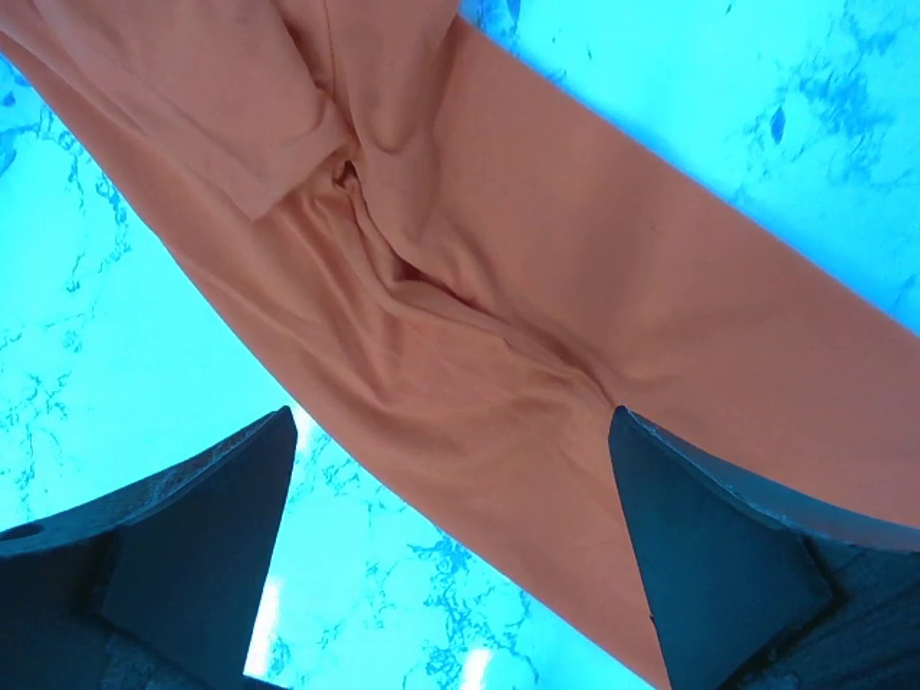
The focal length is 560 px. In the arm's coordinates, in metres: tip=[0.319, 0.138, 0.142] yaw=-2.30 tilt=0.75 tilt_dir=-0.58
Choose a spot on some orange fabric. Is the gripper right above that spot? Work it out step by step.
Orange fabric: pixel (457, 265)
Where the gripper would land: (487, 355)
Gap right in the picture ≈ -0.014 m
Gap up in the picture ≈ 0.045 m
Picture right, in the arm's axes = (cos(yaw), sin(yaw)) = (cos(-2.30), sin(-2.30)) = (-0.666, -0.746)
Picture up, in the arm's axes = (-sin(yaw), cos(yaw)) = (0.746, -0.666)
Move = gap right × picture right + gap up × picture up = -0.014 × (-0.666, -0.746) + 0.045 × (0.746, -0.666) = (0.043, -0.020) m
New position = tip + move = (0.319, 0.138) + (0.043, -0.020) = (0.362, 0.118) m
Distance to move = √(0.043² + (-0.020)²) = 0.047 m
Lined up (within 0.02 m)? 0.047 ≥ 0.02, so no
